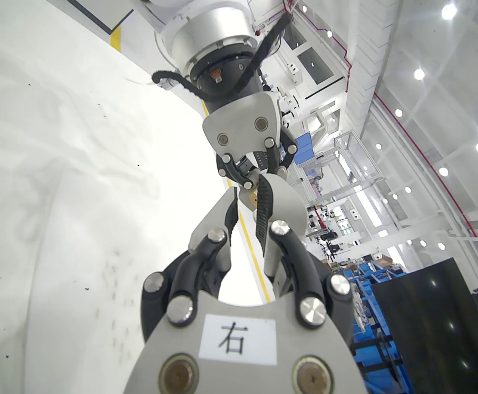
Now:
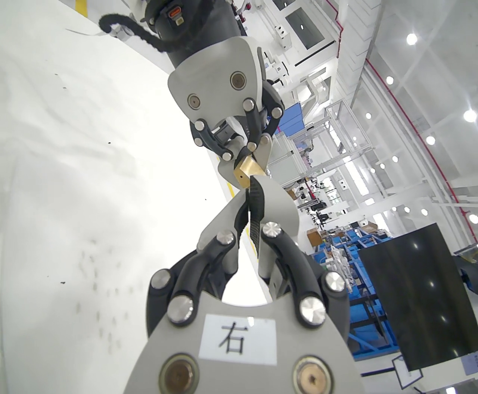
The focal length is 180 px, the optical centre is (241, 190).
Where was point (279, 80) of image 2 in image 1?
[290, 112]
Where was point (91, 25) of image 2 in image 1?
[128, 63]
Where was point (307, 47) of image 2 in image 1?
[317, 83]
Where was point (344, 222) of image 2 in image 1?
[357, 255]
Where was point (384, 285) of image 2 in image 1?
[400, 325]
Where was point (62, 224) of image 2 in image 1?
[92, 235]
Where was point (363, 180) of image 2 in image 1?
[375, 210]
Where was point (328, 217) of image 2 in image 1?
[339, 248]
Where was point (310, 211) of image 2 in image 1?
[320, 240]
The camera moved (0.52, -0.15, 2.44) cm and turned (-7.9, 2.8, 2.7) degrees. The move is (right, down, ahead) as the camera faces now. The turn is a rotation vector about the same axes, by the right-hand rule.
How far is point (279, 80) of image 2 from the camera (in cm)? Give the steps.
In image 1: (290, 112)
Lens distortion: small
With the camera's turn undone = (290, 112) rotated by (7.9, -2.8, -2.7) degrees = (279, 79)
Shift in y = 79 − 80 = -1 px, too small to triangulate
Depth ≈ 351.8 cm
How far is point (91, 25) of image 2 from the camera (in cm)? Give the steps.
In image 1: (128, 63)
Lens distortion: too large to triangulate
Depth ≈ 32.3 cm
